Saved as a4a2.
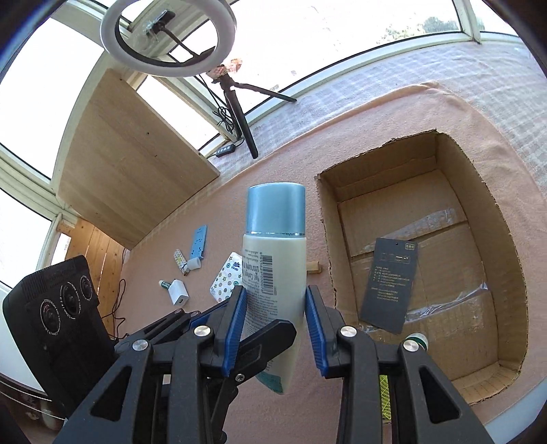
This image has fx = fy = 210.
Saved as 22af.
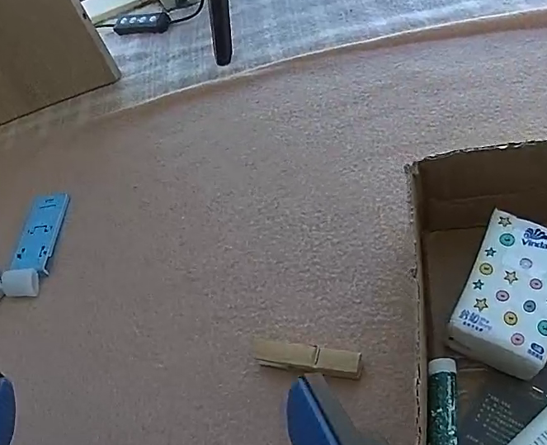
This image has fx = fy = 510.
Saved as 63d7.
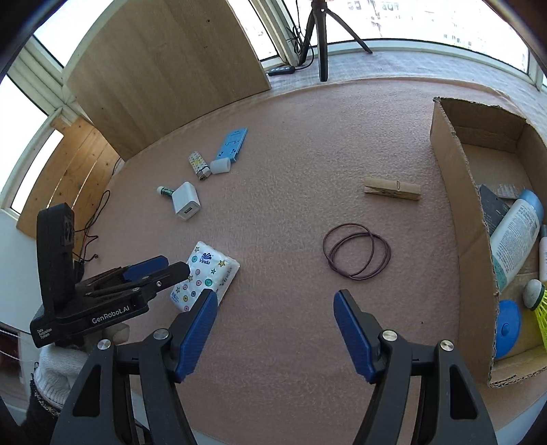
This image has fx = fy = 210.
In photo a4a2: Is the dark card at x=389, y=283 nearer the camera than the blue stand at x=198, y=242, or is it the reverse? the dark card
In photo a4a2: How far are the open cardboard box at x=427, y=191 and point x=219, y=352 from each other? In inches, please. 10.3 inches
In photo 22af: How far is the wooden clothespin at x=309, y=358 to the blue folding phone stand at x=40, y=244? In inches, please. 9.3 inches
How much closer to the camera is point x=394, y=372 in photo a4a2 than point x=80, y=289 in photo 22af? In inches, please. 11.4 inches
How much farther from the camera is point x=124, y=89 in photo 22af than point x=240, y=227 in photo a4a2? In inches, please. 3.7 inches
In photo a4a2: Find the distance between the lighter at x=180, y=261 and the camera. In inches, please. 16.8 inches
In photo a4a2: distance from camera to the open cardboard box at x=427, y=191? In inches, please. 7.9 inches
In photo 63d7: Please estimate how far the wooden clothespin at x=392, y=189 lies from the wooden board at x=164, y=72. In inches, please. 20.1 inches
